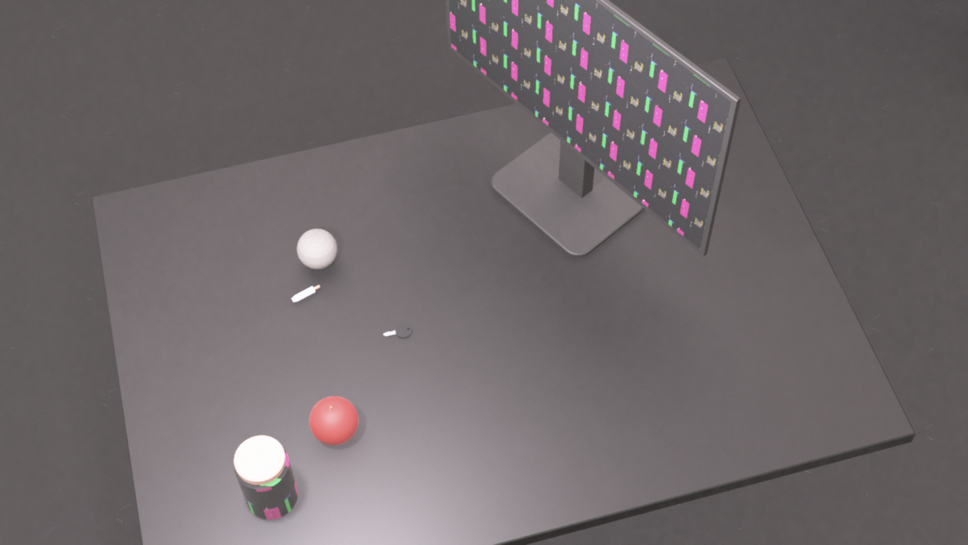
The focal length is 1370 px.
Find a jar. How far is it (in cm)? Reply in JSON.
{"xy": [265, 477], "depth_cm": 185.2}
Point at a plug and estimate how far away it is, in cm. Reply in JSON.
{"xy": [305, 294], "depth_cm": 215.5}
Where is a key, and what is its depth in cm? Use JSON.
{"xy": [401, 331], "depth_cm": 212.3}
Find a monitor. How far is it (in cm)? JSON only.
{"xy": [600, 119], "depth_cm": 203.4}
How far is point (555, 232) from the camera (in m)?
2.215
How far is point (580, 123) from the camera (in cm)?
208.6
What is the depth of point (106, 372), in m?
3.111
